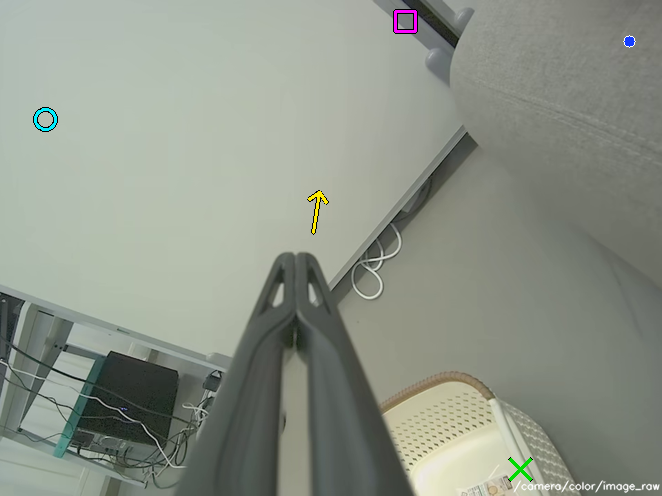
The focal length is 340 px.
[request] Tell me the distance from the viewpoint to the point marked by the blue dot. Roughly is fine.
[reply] It's roughly 8 inches from the lens.
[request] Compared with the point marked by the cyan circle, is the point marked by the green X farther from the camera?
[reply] No.
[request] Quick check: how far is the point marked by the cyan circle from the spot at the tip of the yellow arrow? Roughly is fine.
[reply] It's about 22 inches.
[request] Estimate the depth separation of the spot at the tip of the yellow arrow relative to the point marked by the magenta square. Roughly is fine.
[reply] 6 inches farther.
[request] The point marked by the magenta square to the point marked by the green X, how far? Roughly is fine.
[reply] About 27 inches apart.
